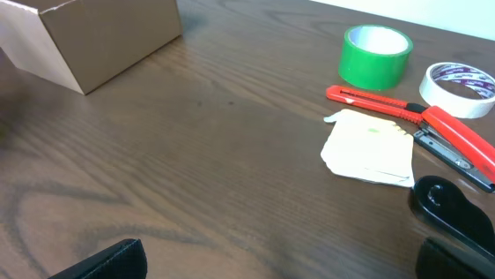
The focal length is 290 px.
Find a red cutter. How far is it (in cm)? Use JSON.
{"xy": [445, 137], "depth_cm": 28.1}
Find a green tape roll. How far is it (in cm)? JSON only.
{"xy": [365, 55], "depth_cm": 34.8}
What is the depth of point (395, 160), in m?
0.270
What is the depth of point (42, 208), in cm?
24.5
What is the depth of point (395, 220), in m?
0.249
